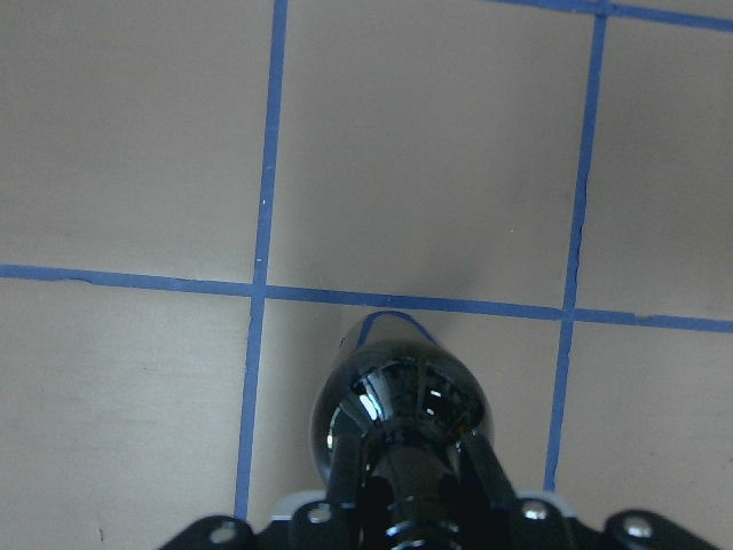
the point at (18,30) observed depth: 35.9 centimetres
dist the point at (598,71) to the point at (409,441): 33.4 centimetres
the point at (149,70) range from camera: 36.6 centimetres
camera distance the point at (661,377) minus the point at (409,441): 24.2 centimetres
